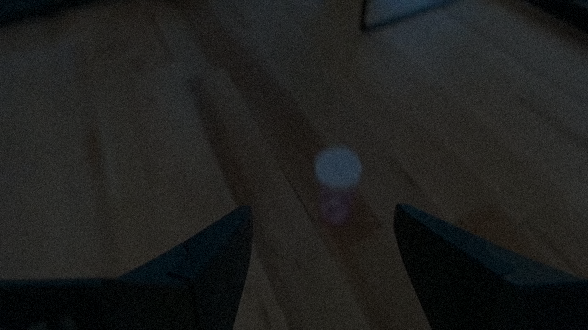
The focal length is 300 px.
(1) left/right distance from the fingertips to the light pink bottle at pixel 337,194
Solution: It comes to 0.011 m to the right.
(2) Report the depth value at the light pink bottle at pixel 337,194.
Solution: About 0.171 m from the camera.
